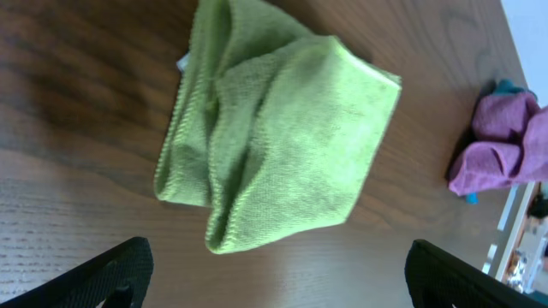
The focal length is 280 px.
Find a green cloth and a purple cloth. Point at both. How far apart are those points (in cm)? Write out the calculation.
Green cloth: pixel (284, 105), depth ~ 14.7 cm
Purple cloth: pixel (503, 161), depth ~ 40.1 cm
Gap in the image plane ~ 32.9 cm
Depth gap = 40.1 - 14.7 = 25.4 cm
Distance = sqrt(gap in the image plane**2 + depth gap**2) = sqrt(32.9**2 + 25.4**2) = 41.6 cm
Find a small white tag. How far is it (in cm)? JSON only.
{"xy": [183, 62], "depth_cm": 14.3}
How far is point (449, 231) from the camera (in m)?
0.513
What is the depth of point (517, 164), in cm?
41.6
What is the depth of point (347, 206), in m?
0.218
